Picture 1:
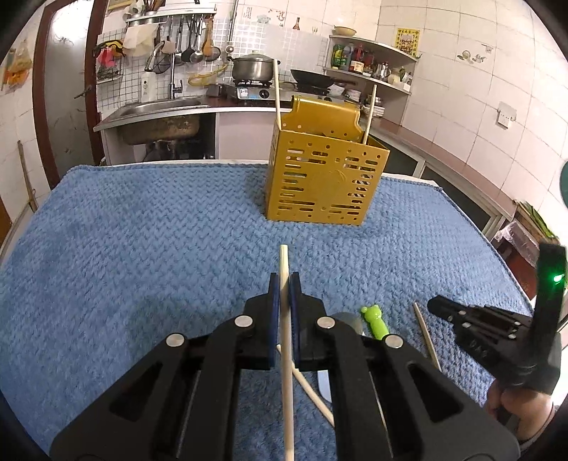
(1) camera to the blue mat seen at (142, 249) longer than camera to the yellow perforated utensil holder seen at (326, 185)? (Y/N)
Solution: N.
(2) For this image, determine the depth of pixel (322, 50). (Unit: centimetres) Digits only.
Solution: 136.9
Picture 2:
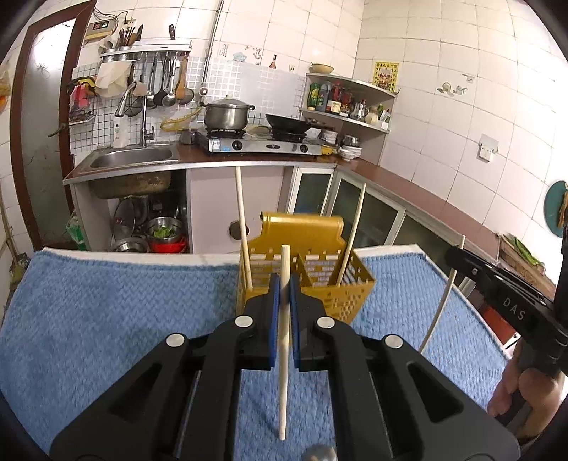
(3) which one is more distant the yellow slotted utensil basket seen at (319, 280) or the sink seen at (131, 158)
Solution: sink
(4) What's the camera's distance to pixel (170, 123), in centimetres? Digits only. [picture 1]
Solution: 88.8
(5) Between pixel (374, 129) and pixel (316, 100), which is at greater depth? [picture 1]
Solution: pixel (374, 129)
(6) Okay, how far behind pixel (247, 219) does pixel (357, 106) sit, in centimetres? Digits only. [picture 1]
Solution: 112.8
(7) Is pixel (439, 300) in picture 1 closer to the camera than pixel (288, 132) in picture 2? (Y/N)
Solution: Y.
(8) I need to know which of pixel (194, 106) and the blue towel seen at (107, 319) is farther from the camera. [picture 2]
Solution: pixel (194, 106)
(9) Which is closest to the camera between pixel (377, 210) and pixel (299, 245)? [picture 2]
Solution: pixel (299, 245)
